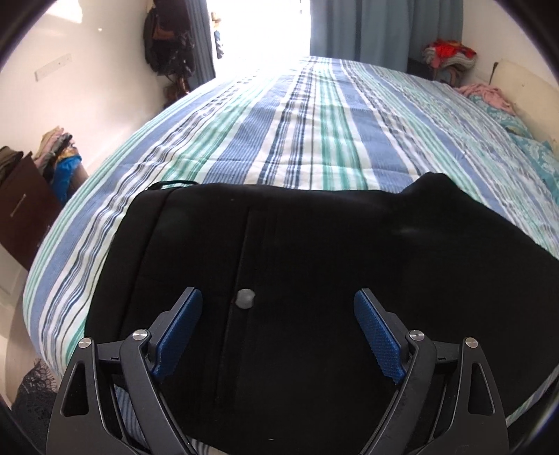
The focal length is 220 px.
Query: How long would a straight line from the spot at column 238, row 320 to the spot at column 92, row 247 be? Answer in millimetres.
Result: 208 mm
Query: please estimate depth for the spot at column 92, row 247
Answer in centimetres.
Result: 18.0 cm
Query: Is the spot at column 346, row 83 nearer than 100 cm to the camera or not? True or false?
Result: true
